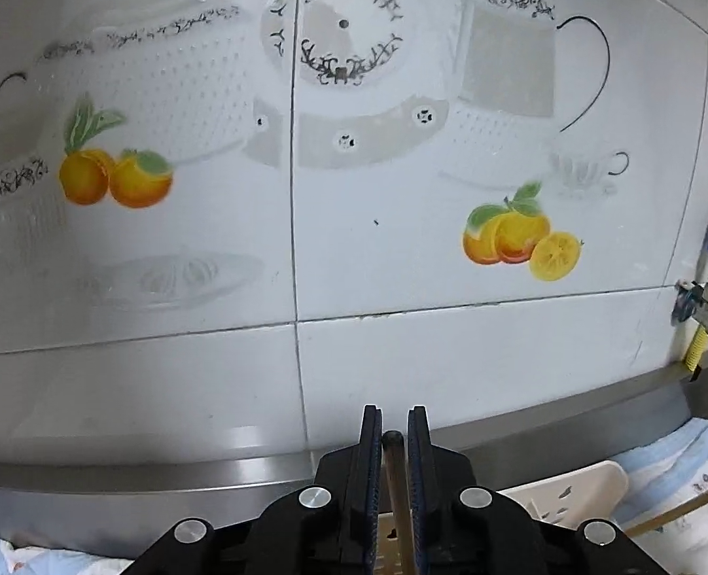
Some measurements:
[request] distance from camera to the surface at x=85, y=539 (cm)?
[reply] 24.2
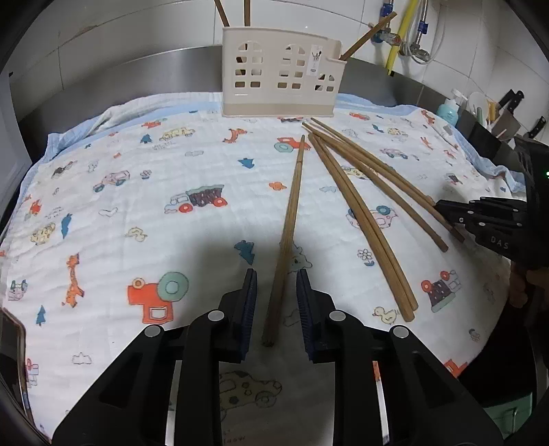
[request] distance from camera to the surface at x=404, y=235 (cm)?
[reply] 16.7
